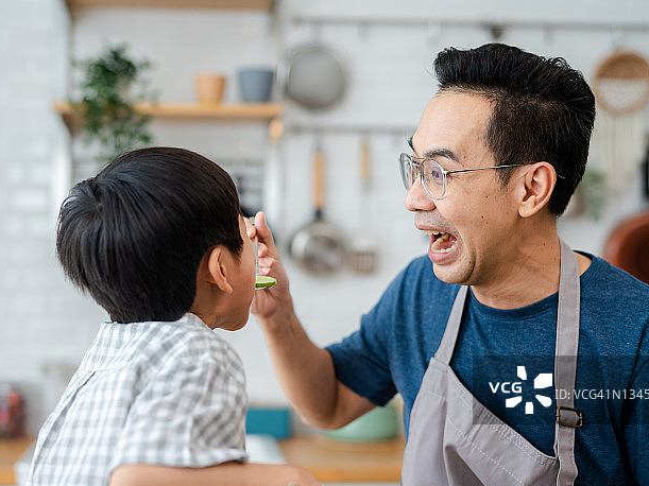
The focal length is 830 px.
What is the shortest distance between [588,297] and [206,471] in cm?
90

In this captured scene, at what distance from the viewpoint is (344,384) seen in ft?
6.38

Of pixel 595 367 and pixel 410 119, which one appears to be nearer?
pixel 595 367

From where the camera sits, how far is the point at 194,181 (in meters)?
1.15

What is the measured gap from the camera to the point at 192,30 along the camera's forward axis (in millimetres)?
3492

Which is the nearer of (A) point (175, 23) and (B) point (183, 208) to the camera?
(B) point (183, 208)

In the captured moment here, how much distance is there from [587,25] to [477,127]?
2.37 meters

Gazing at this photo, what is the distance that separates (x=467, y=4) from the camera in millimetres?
3602

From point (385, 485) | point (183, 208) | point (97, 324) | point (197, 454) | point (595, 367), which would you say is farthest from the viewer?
point (97, 324)

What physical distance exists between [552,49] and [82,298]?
227cm

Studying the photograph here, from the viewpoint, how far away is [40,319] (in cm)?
338

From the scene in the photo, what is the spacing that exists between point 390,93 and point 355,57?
0.21 metres

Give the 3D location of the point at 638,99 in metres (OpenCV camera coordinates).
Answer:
(1.34, -0.62, 3.63)

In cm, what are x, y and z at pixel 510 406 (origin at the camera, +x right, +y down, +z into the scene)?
(36, 32, 161)

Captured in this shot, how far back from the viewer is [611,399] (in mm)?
1497

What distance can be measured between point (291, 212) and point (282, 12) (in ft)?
2.80

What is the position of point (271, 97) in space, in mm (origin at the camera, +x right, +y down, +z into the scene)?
(-216, -593, 3366)

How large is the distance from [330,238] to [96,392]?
245 centimetres

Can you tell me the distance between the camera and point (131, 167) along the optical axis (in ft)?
3.78

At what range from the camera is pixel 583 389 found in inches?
59.5

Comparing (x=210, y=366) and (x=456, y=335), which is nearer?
(x=210, y=366)

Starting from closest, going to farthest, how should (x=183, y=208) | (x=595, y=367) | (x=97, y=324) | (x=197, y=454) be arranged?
(x=197, y=454) → (x=183, y=208) → (x=595, y=367) → (x=97, y=324)

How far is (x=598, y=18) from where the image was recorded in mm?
3673
